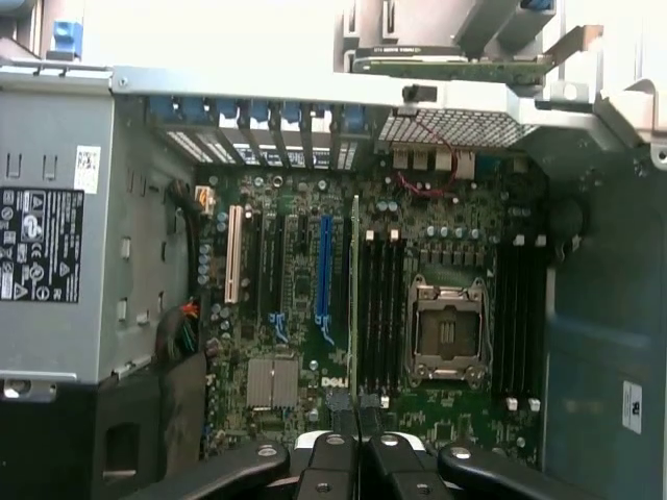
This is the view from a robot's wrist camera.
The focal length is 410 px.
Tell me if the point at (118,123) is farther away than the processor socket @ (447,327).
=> No.
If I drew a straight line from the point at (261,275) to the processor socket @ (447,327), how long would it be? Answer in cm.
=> 17.7
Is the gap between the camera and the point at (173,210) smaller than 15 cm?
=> No.
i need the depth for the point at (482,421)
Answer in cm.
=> 37.7
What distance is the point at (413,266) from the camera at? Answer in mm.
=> 379
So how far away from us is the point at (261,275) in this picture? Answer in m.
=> 0.371
